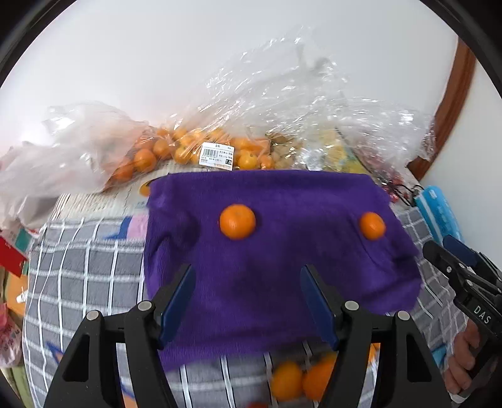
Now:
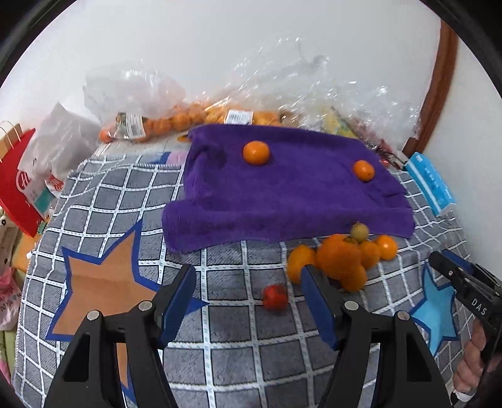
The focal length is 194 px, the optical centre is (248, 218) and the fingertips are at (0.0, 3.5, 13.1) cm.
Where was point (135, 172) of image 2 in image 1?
[93, 252]
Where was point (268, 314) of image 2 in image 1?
out of view
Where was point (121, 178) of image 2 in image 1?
[81, 263]
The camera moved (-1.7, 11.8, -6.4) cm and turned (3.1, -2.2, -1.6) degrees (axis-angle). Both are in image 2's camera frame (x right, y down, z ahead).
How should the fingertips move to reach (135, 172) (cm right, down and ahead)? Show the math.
Same point in image 1: (93, 252)
Lens distortion: too large to triangulate
Depth: about 25.2 cm
Right of the camera: about -17.1 cm
Down from the camera: about -7.0 cm
From the fingertips = (right, down, depth) - fingertips = (-17.1, -7.0, 25.2) - (0.0, 3.5, 13.1) = (-17.1, -10.5, 12.1) cm
If I closed now, would that point be between the fingertips? no
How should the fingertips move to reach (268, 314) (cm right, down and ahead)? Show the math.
Same point in image 1: out of view, so can't triangulate
Depth: about 15.9 cm
Right of the camera: about 1.8 cm
Down from the camera: about 8.7 cm
From the fingertips = (right, down, depth) - fingertips = (1.8, 8.7, 15.9) - (0.0, 3.5, 13.1) = (1.8, 5.2, 2.8) cm
If I closed now, would that point be between the fingertips? no
